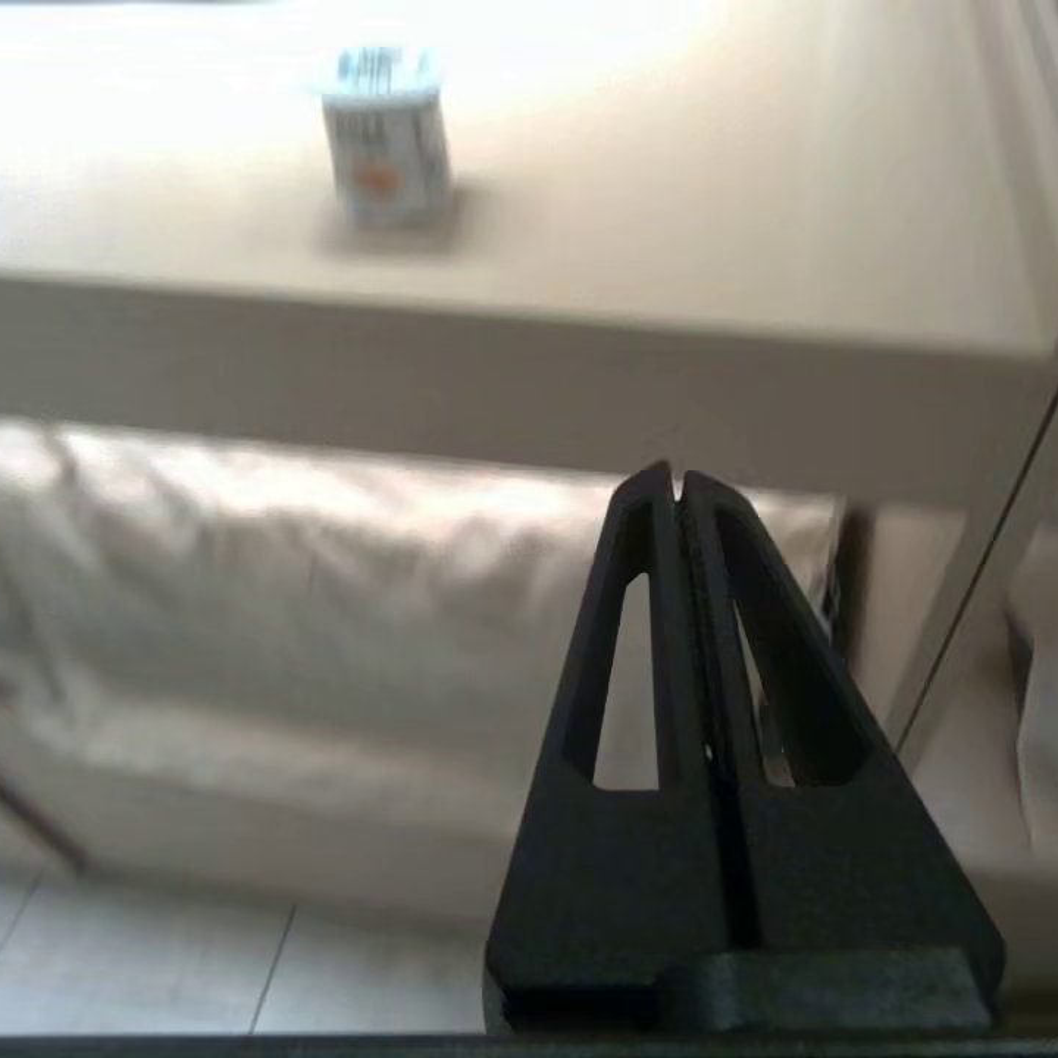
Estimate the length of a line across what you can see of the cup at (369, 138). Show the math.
Physical size ≈ 4.8 cm
Opposite edges: (329, 144), (443, 129)
Size in the image = √((443 - 329)² + (144 - 129)²) = 115 px
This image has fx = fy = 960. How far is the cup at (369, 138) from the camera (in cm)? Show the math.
Depth = focal length × physical size / size in the image = 960 × 4.8 / 115 = 40.1 cm
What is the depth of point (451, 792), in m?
0.787
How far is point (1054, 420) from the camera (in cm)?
38.2
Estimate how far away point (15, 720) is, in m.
0.848
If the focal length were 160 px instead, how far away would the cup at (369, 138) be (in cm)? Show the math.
Depth = focal length × physical size / size in the image = 160 × 4.8 / 115 = 6.7 cm
